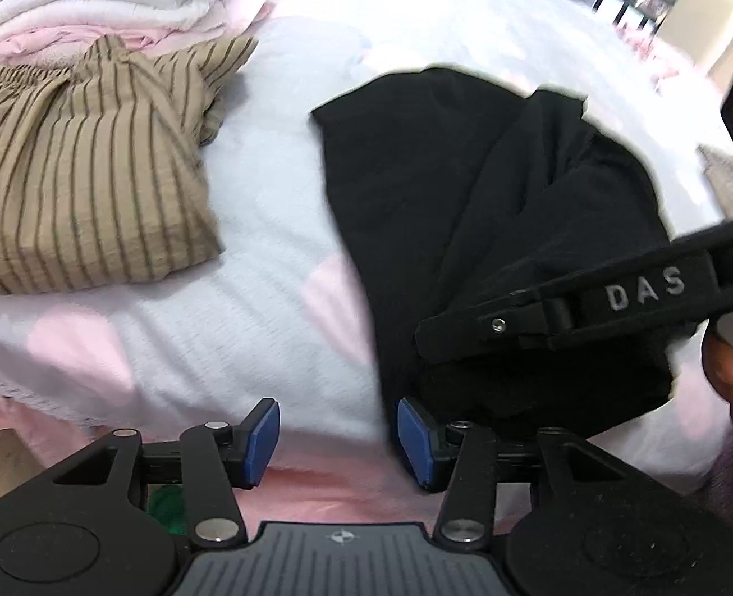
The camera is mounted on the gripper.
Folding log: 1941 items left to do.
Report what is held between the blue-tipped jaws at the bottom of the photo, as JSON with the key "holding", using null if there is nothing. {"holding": null}
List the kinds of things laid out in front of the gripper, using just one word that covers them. Clothes
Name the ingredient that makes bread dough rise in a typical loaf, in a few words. Yeast, usually baker's yeast
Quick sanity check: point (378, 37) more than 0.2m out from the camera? yes
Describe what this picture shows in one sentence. A black garment and a tan striped one lie on a pale sheet with pink spots, with an open blue-tipped gripper in the foreground and a black arm marked DAS reaching in from the right.
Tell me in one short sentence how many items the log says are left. The log says 1941 items are left.
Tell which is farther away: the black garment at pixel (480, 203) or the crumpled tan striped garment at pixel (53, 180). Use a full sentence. Between the black garment at pixel (480, 203) and the crumpled tan striped garment at pixel (53, 180), the object deeper in the scene is the black garment.
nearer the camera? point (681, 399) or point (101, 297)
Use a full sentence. Comparing point (681, 399) and point (101, 297), the smaller distance from the camera belongs to point (101, 297).
